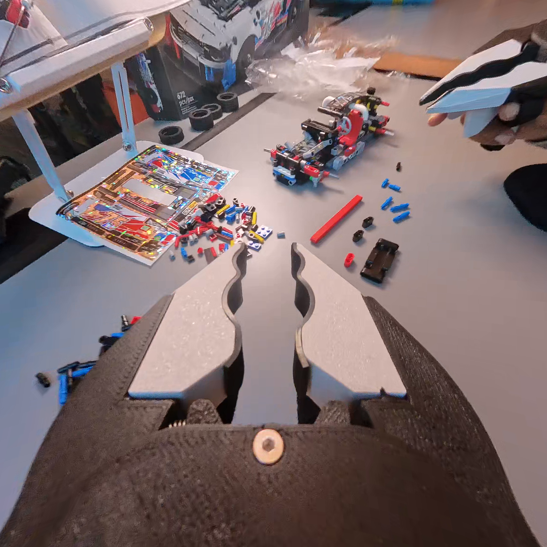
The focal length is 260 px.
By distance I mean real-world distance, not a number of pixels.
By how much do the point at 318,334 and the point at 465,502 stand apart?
45mm

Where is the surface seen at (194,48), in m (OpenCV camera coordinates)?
(-0.142, -0.404, 0.453)

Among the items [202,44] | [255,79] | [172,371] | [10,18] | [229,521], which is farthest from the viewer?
[255,79]

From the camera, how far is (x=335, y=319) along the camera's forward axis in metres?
0.085

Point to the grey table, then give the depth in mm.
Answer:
[445,345], 229 mm

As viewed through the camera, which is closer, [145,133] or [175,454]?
[175,454]

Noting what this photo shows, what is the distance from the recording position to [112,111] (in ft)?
6.133

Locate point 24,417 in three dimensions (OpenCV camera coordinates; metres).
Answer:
(-0.202, 0.116, 0.208)

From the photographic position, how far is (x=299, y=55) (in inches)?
21.30

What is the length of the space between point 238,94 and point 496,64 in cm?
47.3

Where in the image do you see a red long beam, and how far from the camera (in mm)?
(337,219), 317 mm

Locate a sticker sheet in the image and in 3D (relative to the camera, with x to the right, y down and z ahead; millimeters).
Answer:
(149, 202), at (-173, -100, 355)

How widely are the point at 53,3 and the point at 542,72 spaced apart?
1.455 feet

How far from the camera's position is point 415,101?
0.506 meters

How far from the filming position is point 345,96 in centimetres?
37.6

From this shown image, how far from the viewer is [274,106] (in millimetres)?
528

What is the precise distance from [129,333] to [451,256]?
318 mm

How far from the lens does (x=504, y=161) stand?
38.0 centimetres

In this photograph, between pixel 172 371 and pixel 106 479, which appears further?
pixel 172 371

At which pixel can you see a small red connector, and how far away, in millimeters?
[348,259], 281 millimeters

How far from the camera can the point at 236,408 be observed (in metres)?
0.207

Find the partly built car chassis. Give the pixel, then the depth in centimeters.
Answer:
[328,142], 36.5 centimeters
